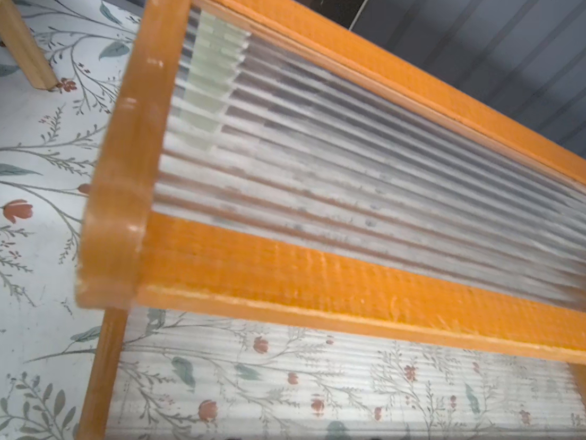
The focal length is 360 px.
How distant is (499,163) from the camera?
7.96 inches

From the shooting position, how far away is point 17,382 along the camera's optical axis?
0.182 meters

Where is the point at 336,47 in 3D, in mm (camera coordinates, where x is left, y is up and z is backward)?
(-20, 74, -172)

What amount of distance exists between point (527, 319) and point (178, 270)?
0.126 metres

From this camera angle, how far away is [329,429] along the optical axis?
0.236 meters

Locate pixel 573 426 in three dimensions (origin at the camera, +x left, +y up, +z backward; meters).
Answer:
(-0.283, -0.194, -0.336)

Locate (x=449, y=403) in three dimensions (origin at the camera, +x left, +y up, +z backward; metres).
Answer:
(-0.134, -0.147, -0.290)

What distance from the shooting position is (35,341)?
0.637 ft

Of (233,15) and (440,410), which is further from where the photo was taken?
(440,410)

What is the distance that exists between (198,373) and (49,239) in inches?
4.76

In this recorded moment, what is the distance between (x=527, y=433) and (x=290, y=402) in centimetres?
24.0

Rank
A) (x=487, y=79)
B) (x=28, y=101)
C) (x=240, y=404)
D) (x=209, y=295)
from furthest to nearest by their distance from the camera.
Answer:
(x=487, y=79) → (x=28, y=101) → (x=240, y=404) → (x=209, y=295)

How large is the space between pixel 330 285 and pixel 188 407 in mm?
159

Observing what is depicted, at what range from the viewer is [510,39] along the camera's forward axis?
44.3 centimetres

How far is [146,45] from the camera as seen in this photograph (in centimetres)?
9.2

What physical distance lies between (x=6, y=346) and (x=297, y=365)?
0.562 ft

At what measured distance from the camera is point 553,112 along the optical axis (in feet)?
1.721

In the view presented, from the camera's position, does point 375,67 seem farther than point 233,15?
Yes

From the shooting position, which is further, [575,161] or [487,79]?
[487,79]

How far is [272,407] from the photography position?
22.8cm

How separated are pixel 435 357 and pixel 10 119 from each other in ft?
1.223

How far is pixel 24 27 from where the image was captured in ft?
0.815

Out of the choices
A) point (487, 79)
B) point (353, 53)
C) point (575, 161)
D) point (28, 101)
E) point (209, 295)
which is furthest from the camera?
point (487, 79)
